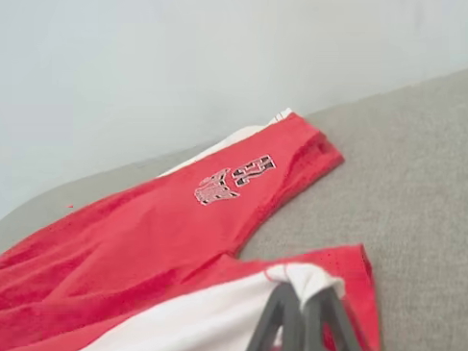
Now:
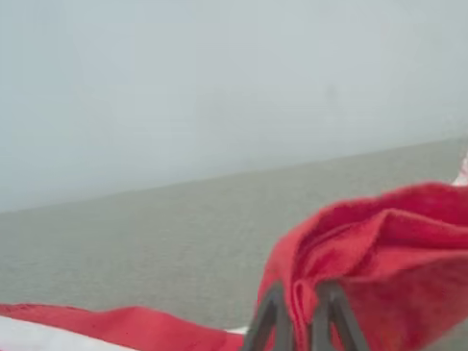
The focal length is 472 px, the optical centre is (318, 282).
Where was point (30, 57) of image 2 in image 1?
[138, 14]
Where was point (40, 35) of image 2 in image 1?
out of view
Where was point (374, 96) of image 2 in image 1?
[464, 19]
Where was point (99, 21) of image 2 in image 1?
out of view
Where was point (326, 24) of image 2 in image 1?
out of view
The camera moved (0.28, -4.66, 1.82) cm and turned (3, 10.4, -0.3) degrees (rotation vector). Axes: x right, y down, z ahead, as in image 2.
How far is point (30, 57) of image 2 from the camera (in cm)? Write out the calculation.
Match in image 1: (138, 14)
Lens distortion: small
Without the rotation = (138, 14) rotated by (-3, -10.4, 0.3) degrees = (40, 22)
Parallax in y = 22 − 57 = -35 px
Pixels from centre = 22 − 282 = -260 px
Depth = (focal length × move down − pixels from centre × move ahead) ÷ parallax = (472 × (-4.66) − (-260) × 1.82) ÷ (-35) = (-2199.52 − (-473.2)) ÷ (-35) = -1726.32 ÷ (-35) = 49.3 cm
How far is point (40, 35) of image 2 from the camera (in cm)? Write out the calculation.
Match in image 1: out of view, so can't triangulate
Estimated depth ≈ 47.9 cm
